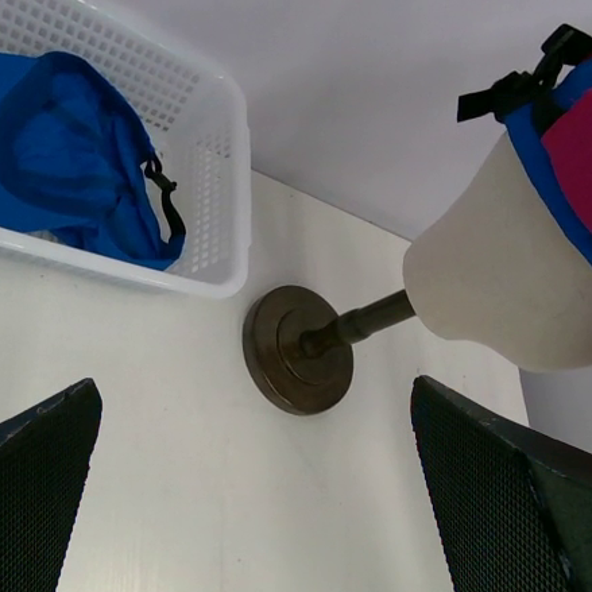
lateral offset of the basket at pixel (216, 177) from the gripper fingers?
A) left: 4 centimetres B) right: 4 centimetres
=> A)
fingertips to the basket at pixel (216, 177), forward component along the approach axis only?
A) 17 centimetres B) 59 centimetres C) 39 centimetres D) 26 centimetres
=> C)
